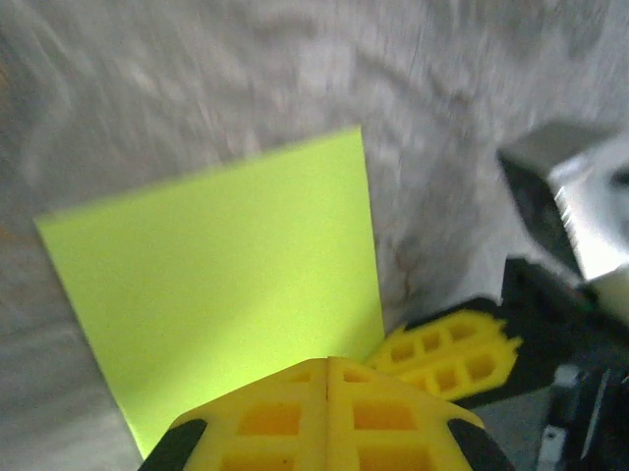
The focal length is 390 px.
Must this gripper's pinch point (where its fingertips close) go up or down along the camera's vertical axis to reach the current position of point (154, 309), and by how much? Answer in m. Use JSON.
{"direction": "up", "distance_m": 0.017}

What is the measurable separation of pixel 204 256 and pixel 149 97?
3.9 centimetres

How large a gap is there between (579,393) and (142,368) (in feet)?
0.42

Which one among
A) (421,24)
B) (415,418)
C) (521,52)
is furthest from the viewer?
(521,52)

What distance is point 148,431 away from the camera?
0.10 metres

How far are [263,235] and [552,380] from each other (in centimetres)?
9.4

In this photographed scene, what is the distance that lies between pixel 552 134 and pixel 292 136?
8.2 cm

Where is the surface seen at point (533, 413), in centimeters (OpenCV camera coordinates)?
(6.3, 5.3, 11.3)

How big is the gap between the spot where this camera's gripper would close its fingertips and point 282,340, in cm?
3.3

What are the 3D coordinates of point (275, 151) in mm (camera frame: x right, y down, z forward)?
(-12, -24, 108)

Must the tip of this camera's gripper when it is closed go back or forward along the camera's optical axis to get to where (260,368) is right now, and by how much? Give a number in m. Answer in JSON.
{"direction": "forward", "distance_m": 0.026}

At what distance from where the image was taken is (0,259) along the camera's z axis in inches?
2.78

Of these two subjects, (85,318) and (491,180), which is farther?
(491,180)

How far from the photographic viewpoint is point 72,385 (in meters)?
0.08

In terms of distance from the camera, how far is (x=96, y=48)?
0.07 m

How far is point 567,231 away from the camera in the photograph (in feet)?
0.36

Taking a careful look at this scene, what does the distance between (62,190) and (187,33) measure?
44 millimetres

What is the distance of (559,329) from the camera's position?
0.419 ft

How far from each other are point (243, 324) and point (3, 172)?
0.07 m

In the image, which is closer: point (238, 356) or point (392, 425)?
point (392, 425)

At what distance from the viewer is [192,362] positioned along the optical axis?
10.2 cm

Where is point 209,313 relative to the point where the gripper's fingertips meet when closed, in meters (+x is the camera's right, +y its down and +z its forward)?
(-0.031, -0.014, 0.010)

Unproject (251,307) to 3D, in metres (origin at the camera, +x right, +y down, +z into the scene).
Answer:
(-0.020, 0.021, 0.112)

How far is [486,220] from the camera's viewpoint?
0.21 meters

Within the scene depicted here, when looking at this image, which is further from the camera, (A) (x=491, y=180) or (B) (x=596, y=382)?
(A) (x=491, y=180)

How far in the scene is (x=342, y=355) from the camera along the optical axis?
0.476 feet

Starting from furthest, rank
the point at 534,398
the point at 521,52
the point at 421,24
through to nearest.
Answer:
the point at 521,52, the point at 421,24, the point at 534,398
